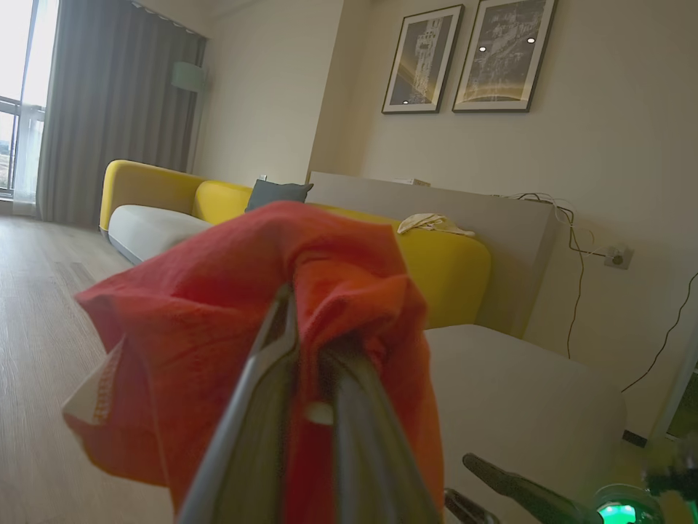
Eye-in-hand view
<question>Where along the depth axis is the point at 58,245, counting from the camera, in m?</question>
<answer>2.17 m</answer>
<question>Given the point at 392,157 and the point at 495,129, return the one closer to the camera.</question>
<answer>the point at 495,129</answer>
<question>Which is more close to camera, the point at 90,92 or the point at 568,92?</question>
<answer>the point at 568,92</answer>
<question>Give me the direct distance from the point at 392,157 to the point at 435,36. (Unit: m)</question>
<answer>0.75 m</answer>
